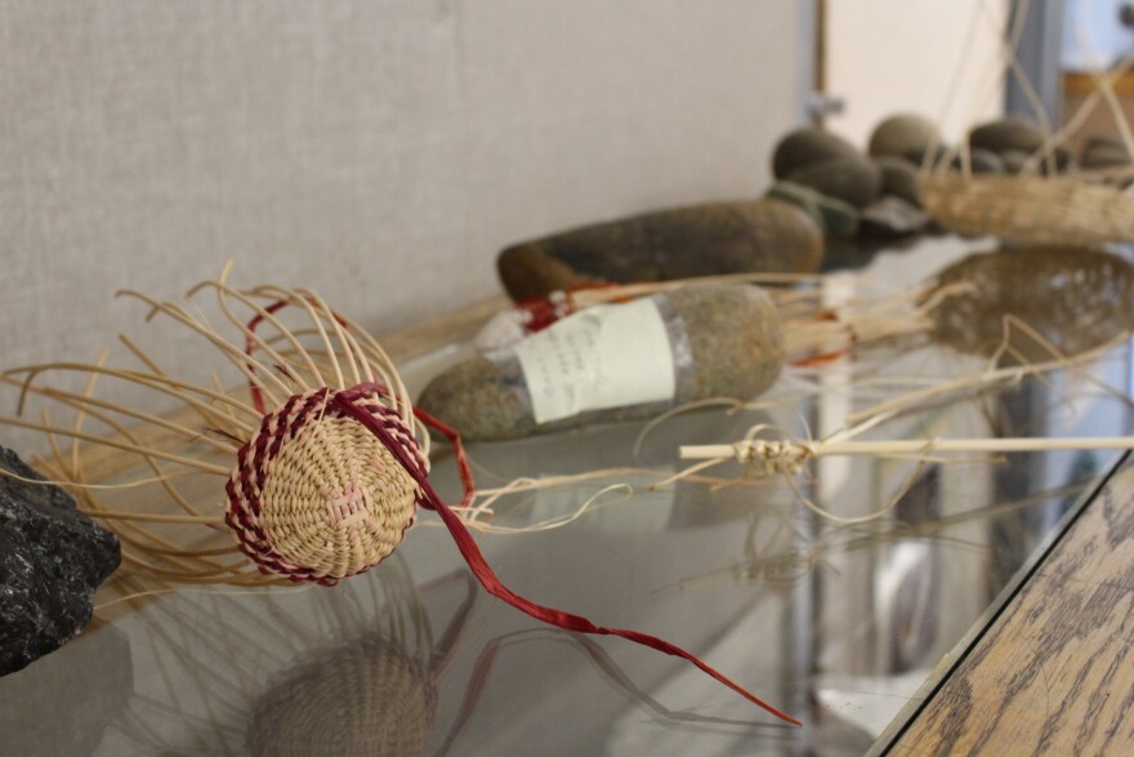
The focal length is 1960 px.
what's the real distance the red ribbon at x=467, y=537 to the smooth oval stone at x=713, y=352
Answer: 25.1 cm
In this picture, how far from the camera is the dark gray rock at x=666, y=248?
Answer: 113.9 cm
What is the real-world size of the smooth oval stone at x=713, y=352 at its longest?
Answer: 16.8 cm
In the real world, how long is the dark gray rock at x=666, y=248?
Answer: 19.0 cm
